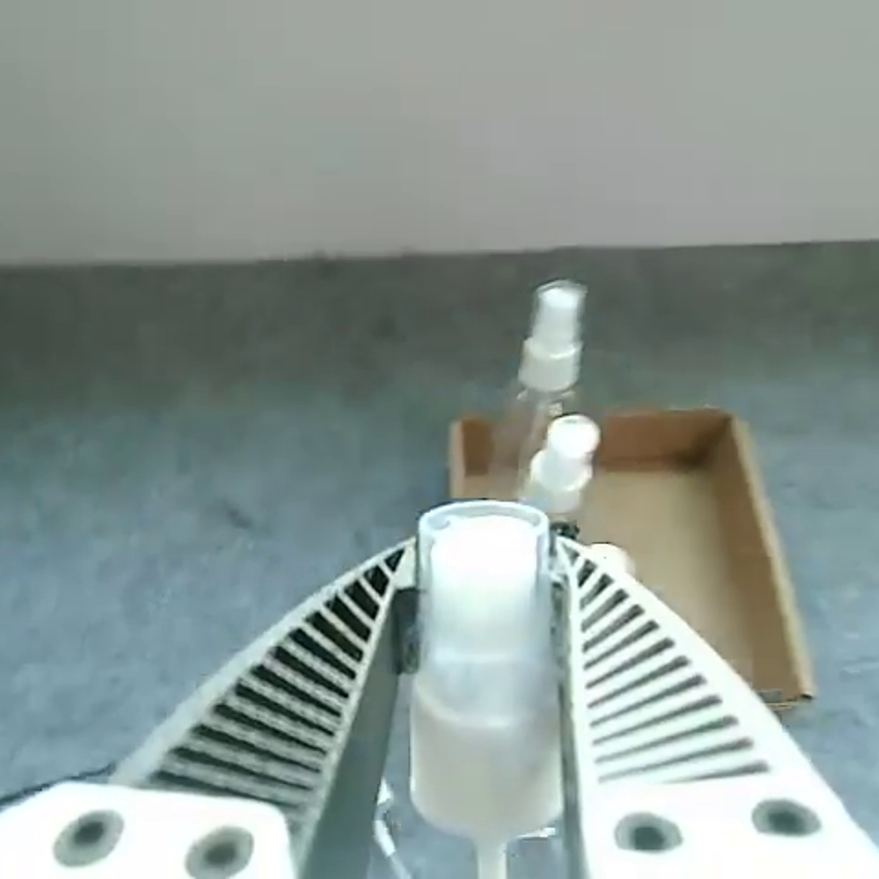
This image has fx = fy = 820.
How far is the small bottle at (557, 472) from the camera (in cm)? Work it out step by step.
True size ≈ 2.4 cm
Edges: (529, 466), (590, 479)
Size in the image = sqrt((590 - 529)^2 + (479 - 466)^2) = 62 px
Depth = focal length * true size / size in the image = 820 * 2.4 / 62 = 31.7 cm
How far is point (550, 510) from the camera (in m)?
0.33
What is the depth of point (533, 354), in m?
0.35
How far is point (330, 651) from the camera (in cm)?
10.7
